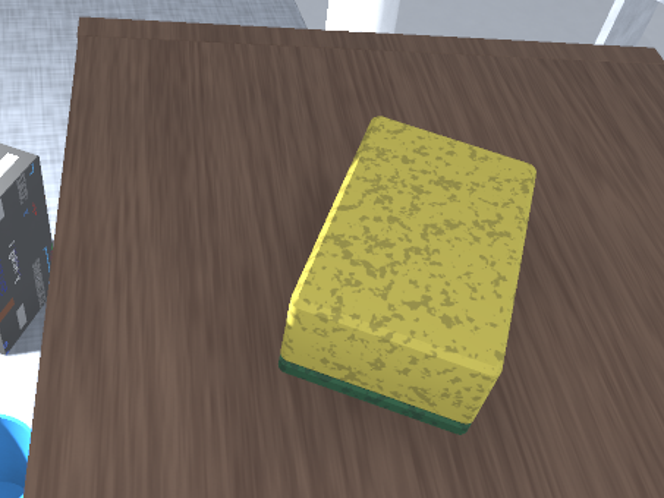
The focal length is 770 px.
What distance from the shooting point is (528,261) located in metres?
0.30

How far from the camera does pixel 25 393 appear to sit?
69.9cm

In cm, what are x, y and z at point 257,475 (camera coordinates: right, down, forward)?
(-2.2, 6.6, 22.7)

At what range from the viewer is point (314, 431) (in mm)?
240

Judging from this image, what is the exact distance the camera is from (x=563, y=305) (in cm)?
29.1

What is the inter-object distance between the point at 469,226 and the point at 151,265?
0.11 meters

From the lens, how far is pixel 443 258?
245mm

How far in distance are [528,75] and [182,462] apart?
0.876ft

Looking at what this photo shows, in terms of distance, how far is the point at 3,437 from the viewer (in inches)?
23.70

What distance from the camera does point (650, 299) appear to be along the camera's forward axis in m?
0.30

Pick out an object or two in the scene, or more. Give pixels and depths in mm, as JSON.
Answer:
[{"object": "sponge", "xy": [414, 277], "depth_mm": 238}]

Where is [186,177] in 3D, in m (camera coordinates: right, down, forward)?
(-0.057, -0.028, 0.304)

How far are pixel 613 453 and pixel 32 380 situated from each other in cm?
58.7

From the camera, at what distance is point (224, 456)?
9.03 inches
